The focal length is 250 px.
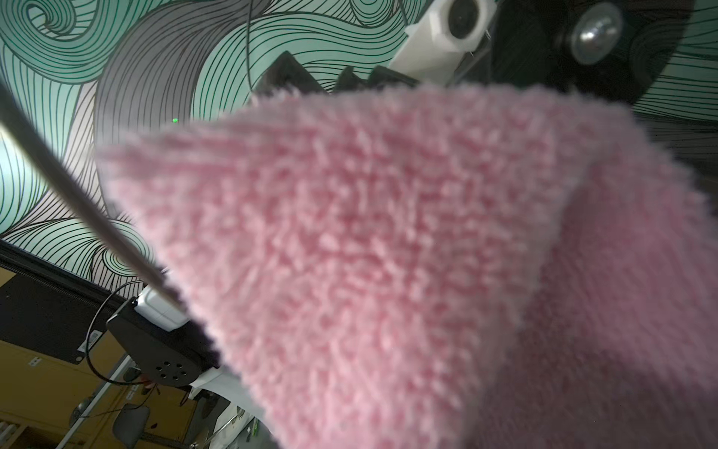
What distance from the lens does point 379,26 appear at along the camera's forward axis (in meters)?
0.54

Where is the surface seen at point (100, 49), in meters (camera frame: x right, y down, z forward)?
(-0.477, -0.289, 0.452)

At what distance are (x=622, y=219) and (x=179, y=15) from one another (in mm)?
667

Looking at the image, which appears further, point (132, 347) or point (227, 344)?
point (132, 347)

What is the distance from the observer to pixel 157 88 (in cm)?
49.0

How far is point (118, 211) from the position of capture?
0.55 metres

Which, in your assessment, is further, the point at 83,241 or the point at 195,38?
the point at 83,241

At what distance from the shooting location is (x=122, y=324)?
26.9cm

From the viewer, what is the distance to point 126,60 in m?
0.47

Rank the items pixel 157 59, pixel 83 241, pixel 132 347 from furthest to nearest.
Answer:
pixel 83 241 > pixel 157 59 > pixel 132 347

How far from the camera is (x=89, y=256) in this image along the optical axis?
56.0cm

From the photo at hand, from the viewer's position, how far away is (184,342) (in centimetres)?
30.6

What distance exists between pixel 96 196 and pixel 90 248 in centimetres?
11.5

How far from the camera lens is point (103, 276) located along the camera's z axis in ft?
1.91

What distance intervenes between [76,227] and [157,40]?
0.41 meters

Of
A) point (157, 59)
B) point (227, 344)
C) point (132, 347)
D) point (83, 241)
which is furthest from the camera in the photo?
point (83, 241)

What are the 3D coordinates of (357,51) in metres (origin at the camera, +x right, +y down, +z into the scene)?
(-0.015, -0.347, 0.549)

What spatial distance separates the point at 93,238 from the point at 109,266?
6.8 cm

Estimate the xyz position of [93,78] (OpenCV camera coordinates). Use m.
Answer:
(-0.501, -0.247, 0.464)

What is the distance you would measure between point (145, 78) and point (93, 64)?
78 mm

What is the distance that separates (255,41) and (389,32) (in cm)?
27.9

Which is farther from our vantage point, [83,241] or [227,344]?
[83,241]

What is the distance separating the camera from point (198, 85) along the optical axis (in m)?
0.50
